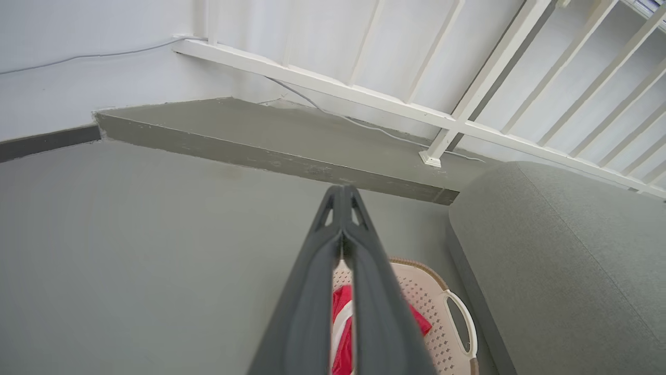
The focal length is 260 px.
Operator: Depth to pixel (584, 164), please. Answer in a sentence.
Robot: The camera is 97.1 centimetres from pixel (584, 164).
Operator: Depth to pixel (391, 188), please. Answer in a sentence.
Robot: The camera is 82.4 centimetres from pixel (391, 188).
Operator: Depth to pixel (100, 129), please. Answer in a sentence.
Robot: The camera is 61.9 centimetres from pixel (100, 129).
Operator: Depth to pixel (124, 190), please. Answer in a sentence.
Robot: The camera is 55.8 centimetres from pixel (124, 190).
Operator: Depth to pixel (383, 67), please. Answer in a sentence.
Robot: The camera is 92.6 centimetres from pixel (383, 67).
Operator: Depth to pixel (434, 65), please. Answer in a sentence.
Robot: The camera is 95.7 centimetres from pixel (434, 65).
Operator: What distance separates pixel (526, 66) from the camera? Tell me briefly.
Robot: About 89.3 centimetres.
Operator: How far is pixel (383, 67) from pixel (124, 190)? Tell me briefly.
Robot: Approximately 86.7 centimetres.
